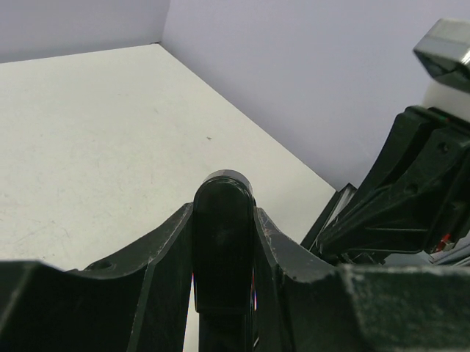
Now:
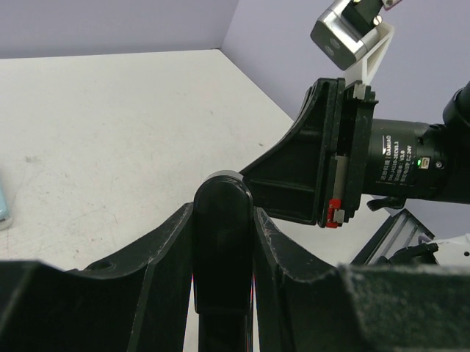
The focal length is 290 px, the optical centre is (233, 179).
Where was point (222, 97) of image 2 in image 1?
[165, 94]
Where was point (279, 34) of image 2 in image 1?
[216, 25]
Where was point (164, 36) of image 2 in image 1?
[98, 34]
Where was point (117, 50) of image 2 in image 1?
[47, 53]
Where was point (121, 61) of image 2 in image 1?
[53, 66]
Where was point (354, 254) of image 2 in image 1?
[305, 233]
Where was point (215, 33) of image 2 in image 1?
[152, 27]
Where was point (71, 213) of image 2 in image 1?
[17, 233]
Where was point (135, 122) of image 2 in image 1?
[76, 130]
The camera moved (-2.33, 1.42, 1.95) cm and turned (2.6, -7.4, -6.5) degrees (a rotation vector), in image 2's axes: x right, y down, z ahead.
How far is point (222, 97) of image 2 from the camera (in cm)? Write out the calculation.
In image 1: (165, 94)
Lens distortion: small
Corrected for the turn = (165, 94) rotated by (-2.6, 7.4, 6.5) degrees = (213, 105)
Shift in x = 213 − 222 = -9 px, too small to triangulate
Depth ≈ 75.2 cm
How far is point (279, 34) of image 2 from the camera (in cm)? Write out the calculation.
In image 1: (216, 25)
Lens distortion: small
Corrected for the turn = (216, 25) rotated by (-2.6, 7.4, 6.5) degrees = (270, 42)
Shift in x = 270 − 279 = -9 px, too small to triangulate
Depth ≈ 79.9 cm
